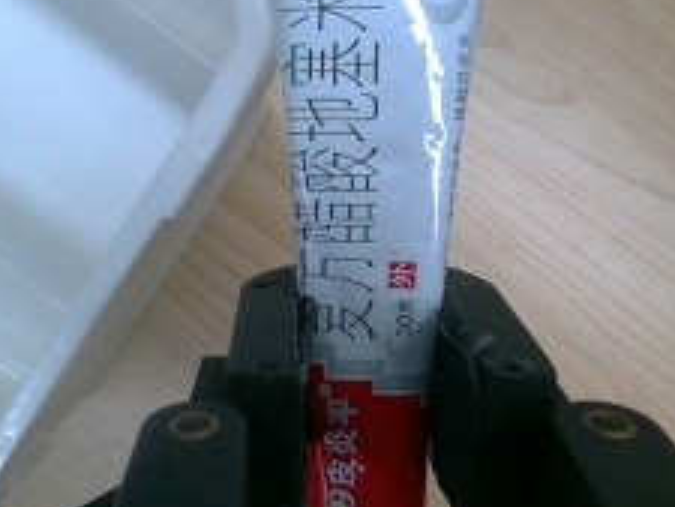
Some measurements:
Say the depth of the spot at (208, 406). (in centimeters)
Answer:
7.5 centimeters, roughly.
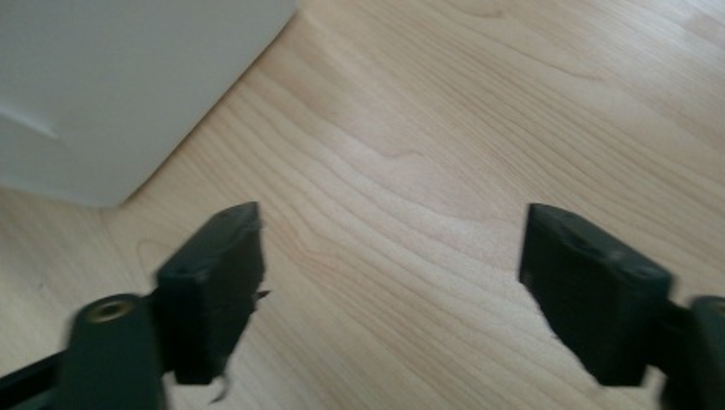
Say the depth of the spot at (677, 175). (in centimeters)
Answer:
18.6 centimeters, roughly.
